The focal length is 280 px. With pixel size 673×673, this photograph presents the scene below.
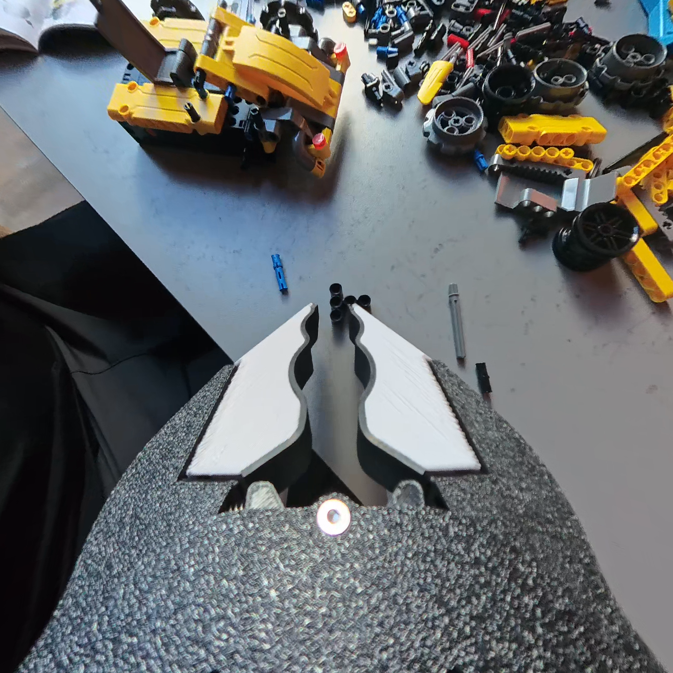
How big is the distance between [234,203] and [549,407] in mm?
225

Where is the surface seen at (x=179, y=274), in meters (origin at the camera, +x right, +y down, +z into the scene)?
(-0.101, -0.040, 0.181)

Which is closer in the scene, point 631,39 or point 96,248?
point 631,39

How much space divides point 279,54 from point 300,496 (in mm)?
245

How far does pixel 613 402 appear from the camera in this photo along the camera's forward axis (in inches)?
5.75

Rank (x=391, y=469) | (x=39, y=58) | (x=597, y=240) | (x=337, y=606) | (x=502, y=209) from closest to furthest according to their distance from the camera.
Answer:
(x=337, y=606)
(x=391, y=469)
(x=597, y=240)
(x=502, y=209)
(x=39, y=58)

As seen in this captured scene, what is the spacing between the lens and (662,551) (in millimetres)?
130

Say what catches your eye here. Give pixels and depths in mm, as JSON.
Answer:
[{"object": "half-built yellow vehicle", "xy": [233, 91], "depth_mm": 156}, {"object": "grey table", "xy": [364, 225], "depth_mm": 181}, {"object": "blue pin", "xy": [279, 273], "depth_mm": 172}, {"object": "yellow beams", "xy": [639, 213], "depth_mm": 161}, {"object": "black connector", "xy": [337, 300], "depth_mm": 166}]

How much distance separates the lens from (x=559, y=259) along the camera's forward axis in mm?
165

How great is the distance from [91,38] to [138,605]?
394mm

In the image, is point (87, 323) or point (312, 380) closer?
point (312, 380)

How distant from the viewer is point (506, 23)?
0.672 ft

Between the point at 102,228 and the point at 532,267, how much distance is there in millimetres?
402

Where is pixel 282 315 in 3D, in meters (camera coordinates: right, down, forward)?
(-0.033, -0.013, 0.170)

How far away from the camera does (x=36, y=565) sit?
0.655ft

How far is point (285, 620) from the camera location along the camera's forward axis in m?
0.04

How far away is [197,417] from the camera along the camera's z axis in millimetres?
76

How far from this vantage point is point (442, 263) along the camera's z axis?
0.17m
